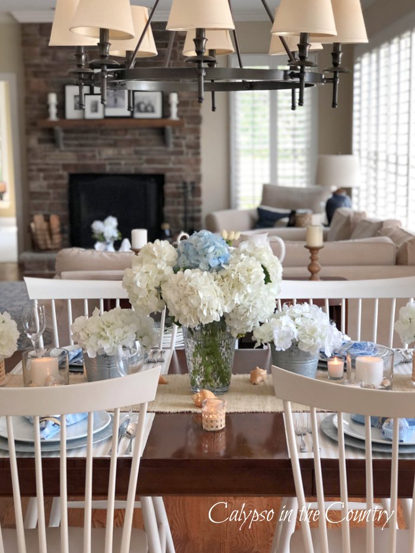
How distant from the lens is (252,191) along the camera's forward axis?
8.65 m

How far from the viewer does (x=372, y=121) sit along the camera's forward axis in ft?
23.5

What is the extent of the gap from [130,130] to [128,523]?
7.20 m

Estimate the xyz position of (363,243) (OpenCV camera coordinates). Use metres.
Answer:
(0.91, -0.20, 4.08)

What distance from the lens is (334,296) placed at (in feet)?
8.07

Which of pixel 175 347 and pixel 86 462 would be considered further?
pixel 175 347

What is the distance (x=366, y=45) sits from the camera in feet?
24.6

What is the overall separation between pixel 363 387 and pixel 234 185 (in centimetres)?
701

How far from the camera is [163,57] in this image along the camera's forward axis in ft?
7.01

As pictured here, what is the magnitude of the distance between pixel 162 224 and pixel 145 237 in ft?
15.6

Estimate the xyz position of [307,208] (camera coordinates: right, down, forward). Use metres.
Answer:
(1.12, -0.76, 7.74)

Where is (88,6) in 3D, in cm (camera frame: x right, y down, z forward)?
(-28, -63, 161)

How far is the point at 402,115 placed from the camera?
235 inches

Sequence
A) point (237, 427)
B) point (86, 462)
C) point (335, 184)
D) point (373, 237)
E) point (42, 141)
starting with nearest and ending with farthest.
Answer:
1. point (86, 462)
2. point (237, 427)
3. point (373, 237)
4. point (335, 184)
5. point (42, 141)

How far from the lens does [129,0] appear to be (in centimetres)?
167

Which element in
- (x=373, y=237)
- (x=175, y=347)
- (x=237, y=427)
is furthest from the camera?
(x=373, y=237)

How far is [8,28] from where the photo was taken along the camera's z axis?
817 centimetres

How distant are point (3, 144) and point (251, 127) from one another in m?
6.64

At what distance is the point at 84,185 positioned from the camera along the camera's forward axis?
8281 millimetres

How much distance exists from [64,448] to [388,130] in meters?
5.81

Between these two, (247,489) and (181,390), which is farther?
(181,390)

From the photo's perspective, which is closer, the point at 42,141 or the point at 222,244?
the point at 222,244

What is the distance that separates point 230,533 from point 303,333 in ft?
3.52
